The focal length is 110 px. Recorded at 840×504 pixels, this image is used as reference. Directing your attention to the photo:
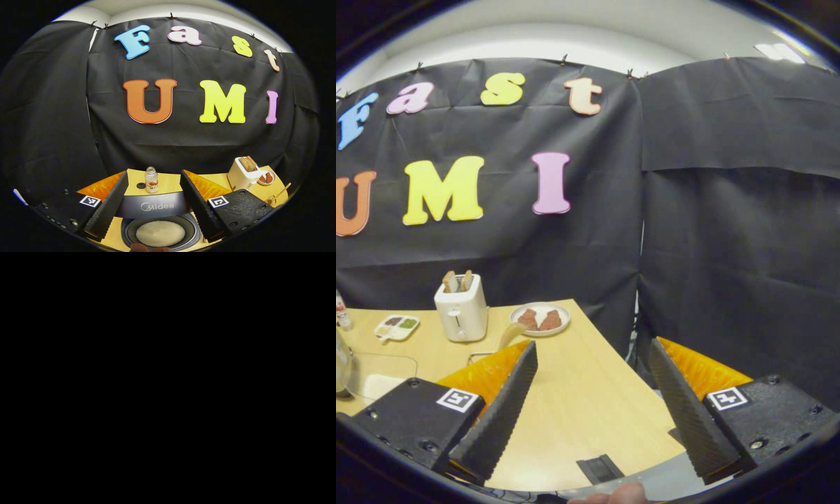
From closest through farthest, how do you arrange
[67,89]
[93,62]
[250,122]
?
[67,89], [93,62], [250,122]

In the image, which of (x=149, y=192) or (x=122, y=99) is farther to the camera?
(x=122, y=99)

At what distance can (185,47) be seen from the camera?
1.749 ft

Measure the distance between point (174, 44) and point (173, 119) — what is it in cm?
55.5

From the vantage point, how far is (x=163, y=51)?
54.8 cm

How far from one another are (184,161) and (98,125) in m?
0.633

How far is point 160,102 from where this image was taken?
0.629 metres

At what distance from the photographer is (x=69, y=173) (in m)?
0.409

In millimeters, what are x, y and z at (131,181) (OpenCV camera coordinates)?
(-197, 352, 528)

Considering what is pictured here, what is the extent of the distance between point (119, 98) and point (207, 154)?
0.689 meters

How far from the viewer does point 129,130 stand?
654mm

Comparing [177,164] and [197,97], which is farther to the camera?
[177,164]

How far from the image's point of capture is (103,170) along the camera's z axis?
0.685 m

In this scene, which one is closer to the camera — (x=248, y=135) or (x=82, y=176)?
(x=82, y=176)

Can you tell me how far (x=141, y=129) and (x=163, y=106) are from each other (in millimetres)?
202

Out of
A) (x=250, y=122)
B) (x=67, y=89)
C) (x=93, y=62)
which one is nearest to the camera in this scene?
(x=67, y=89)

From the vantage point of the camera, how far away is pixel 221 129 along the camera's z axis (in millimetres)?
654

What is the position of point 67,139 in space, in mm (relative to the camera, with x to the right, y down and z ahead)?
(-557, 84, 432)

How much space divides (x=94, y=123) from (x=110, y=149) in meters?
0.223

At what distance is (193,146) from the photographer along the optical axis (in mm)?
672

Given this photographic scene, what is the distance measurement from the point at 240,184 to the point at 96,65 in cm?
113.3

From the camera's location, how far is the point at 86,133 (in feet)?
1.832

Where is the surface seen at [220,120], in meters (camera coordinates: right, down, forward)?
(0.330, -0.044, 0.643)
